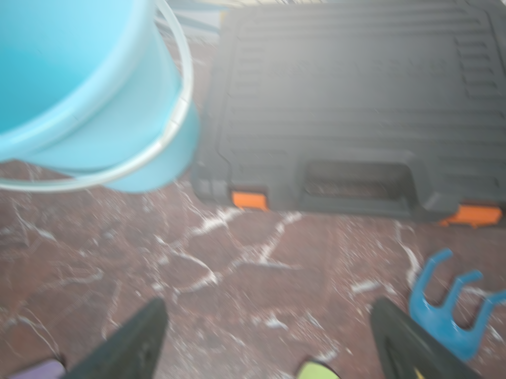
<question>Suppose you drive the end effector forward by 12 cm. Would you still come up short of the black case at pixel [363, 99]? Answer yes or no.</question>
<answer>Yes.</answer>
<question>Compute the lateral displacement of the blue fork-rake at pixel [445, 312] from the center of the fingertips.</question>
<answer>Right 19.3 cm.</answer>
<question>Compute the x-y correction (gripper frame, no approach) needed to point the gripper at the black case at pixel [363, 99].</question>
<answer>Right 10.5 cm / up 6.4 cm.</answer>
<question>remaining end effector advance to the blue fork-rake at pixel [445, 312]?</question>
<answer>About 8.9 cm.</answer>
